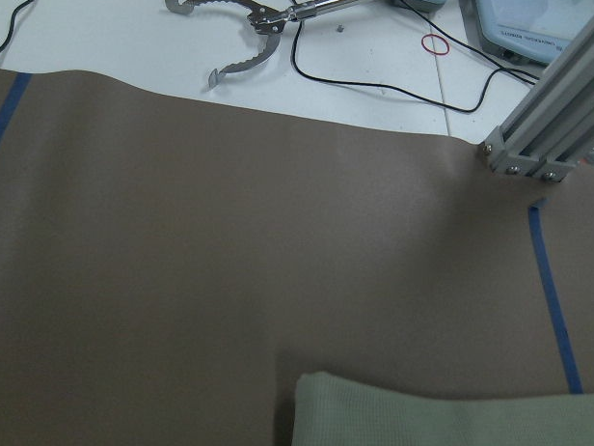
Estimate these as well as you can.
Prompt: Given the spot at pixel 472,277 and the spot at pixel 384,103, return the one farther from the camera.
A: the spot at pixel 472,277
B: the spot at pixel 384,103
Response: B

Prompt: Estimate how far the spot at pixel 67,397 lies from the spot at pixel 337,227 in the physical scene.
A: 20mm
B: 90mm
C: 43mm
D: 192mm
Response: D

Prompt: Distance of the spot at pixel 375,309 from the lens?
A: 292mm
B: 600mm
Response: A

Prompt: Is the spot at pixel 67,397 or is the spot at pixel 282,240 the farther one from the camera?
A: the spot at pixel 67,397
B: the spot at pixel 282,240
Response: B

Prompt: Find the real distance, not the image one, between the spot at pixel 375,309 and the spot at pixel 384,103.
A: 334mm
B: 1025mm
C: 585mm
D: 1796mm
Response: A

